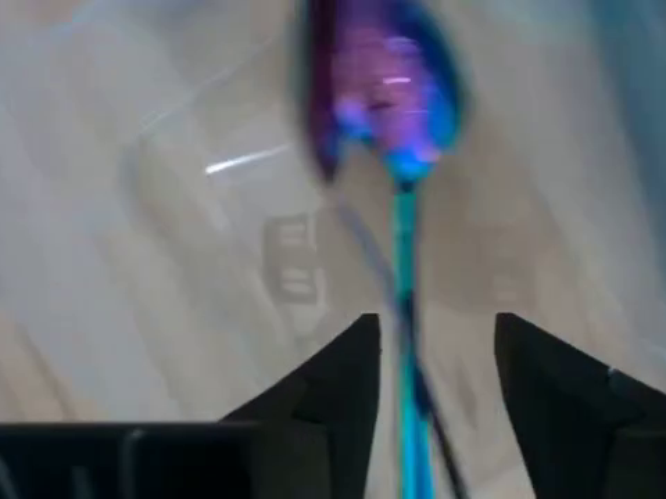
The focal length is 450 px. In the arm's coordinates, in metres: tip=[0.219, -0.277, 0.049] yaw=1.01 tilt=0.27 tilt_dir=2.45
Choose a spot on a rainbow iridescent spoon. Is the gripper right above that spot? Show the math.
Rainbow iridescent spoon: at (382, 82)
Going straight down, the gripper lands at: (426, 290)
Gap right in the image ≈ -0.015 m
Gap up in the image ≈ 0.064 m
Image right, in the arm's axes = (cos(yaw), sin(yaw)) = (cos(1.01), sin(1.01)) = (0.532, 0.847)
Image up, in the arm's axes = (-sin(yaw), cos(yaw)) = (-0.847, 0.532)
Move = gap right * image right + gap up * image up = -0.015 * (0.532, 0.847) + 0.064 * (-0.847, 0.532) = (-0.062, 0.021) m
Goal = tip + move = (0.219, -0.277) + (-0.062, 0.021) = (0.157, -0.256) m
Distance to move = sqrt((-0.062)^2 + 0.021^2) = 0.065 m
Lined up (within 0.02 m)? 0.065 >= 0.02, so no
